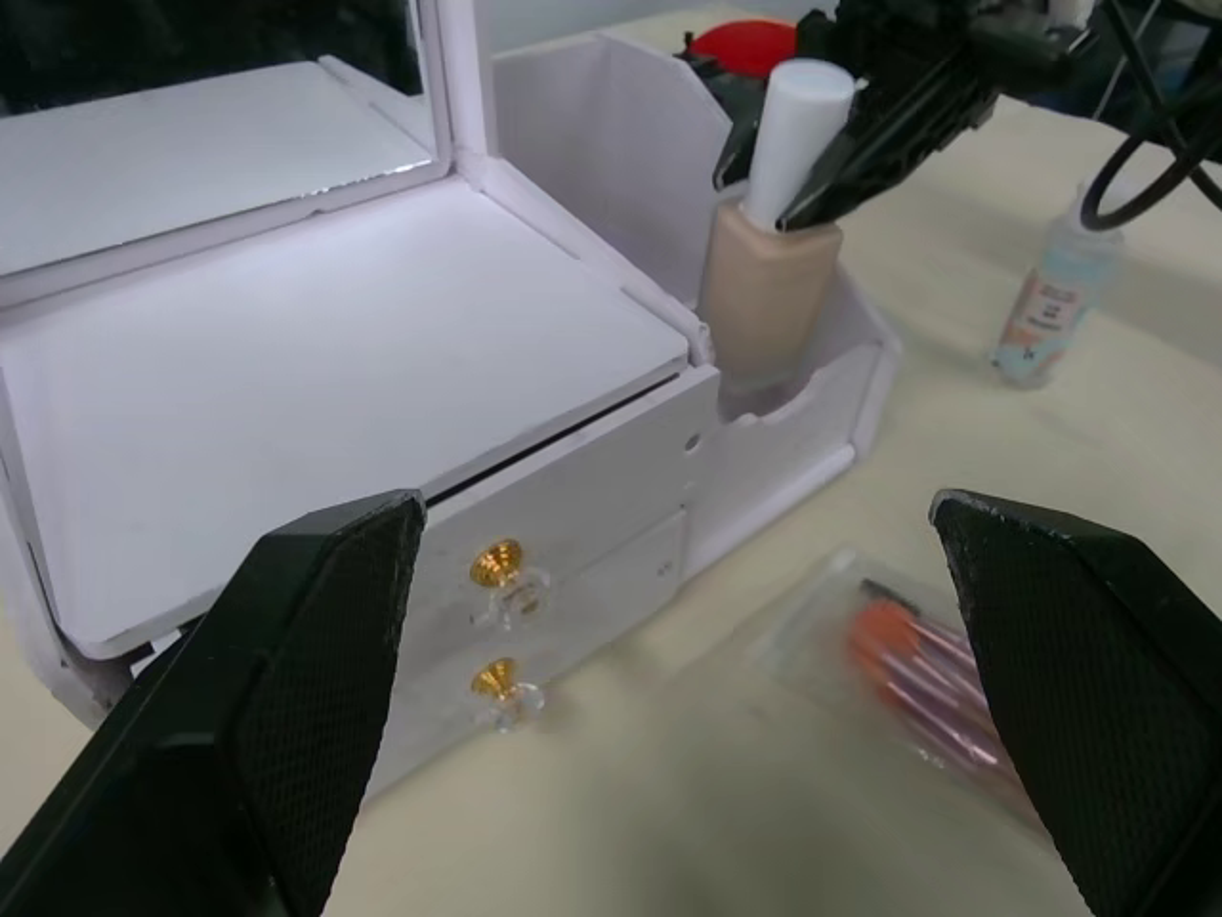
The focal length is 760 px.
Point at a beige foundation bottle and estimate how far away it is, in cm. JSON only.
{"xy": [766, 276], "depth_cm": 25.5}
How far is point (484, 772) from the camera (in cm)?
23.7
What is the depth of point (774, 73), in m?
0.219
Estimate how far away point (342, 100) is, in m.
0.287
